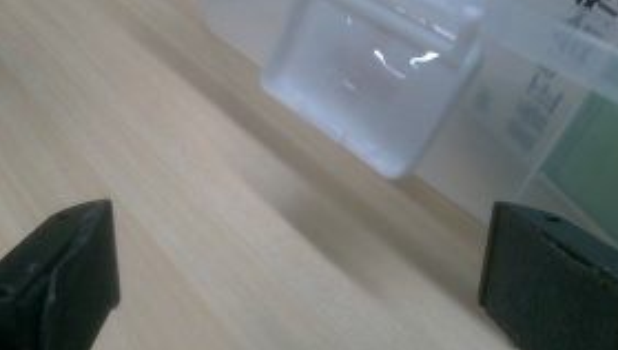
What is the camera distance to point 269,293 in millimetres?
195

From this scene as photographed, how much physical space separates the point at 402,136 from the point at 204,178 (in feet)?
0.350

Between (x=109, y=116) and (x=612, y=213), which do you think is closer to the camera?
(x=612, y=213)

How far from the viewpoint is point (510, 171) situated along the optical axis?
0.585 feet

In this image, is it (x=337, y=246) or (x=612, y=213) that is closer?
(x=612, y=213)

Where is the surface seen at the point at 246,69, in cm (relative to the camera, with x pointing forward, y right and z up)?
(26.5, -3.5, 5.8)

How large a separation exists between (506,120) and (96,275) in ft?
0.437

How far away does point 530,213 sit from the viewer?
9.3cm

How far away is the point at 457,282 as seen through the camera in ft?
0.642

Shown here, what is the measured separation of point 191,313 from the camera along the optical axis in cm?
19.1

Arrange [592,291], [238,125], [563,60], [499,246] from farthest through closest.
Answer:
[238,125], [563,60], [499,246], [592,291]

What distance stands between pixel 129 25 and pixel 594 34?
24.2cm

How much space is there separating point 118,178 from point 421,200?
143 millimetres

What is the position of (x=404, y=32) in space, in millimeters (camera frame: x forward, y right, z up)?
(147, 27, 42)

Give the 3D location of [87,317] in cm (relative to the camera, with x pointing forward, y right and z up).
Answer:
(7.8, -3.8, -2.5)

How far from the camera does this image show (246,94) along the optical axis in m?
0.255

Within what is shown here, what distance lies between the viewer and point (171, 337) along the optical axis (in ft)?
0.608

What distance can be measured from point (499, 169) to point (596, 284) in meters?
0.110

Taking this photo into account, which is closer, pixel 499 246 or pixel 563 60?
pixel 499 246

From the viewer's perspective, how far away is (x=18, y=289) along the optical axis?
0.197ft

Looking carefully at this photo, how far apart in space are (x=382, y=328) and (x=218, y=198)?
0.300 ft

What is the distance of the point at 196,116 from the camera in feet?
0.815

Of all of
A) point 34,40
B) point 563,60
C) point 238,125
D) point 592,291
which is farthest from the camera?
point 34,40
